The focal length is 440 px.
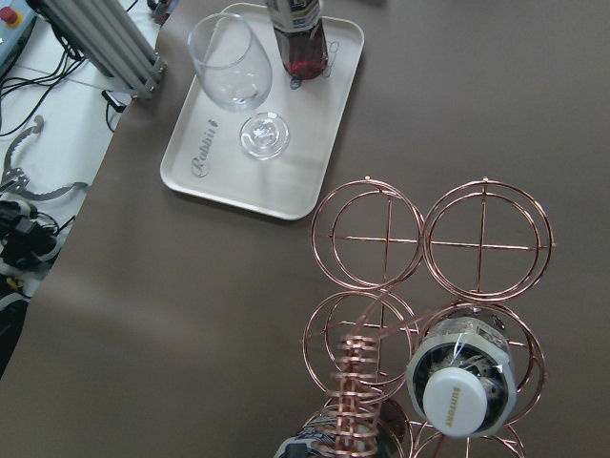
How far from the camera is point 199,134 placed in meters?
0.616

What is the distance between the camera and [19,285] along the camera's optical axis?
0.695 meters

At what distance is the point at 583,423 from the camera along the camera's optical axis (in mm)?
466

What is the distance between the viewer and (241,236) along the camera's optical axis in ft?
1.873

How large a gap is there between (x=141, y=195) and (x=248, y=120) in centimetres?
17.8

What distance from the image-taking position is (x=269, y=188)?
58.2 centimetres

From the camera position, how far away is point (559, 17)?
0.590 metres

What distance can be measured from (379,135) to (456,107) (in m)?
0.105

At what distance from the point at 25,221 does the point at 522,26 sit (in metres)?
0.728

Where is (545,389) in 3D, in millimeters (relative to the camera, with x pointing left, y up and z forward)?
(-260, -171, 479)

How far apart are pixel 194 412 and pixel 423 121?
459 millimetres

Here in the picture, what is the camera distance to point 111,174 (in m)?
0.618

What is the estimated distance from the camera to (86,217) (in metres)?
0.607

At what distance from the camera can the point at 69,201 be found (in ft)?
2.377

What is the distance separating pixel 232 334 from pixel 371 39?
440 millimetres

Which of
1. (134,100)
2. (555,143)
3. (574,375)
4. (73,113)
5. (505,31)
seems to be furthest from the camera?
(73,113)

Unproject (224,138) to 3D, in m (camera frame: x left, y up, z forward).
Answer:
(0.111, 0.127, 0.609)

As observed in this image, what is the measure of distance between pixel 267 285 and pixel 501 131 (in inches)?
13.93

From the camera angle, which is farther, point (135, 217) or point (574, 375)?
point (135, 217)

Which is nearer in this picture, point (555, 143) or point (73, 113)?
point (555, 143)

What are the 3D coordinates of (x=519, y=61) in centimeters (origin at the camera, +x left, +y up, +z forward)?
(-28.2, 22.3, 58.1)

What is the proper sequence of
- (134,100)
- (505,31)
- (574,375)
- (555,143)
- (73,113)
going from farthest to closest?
(73,113), (134,100), (505,31), (555,143), (574,375)
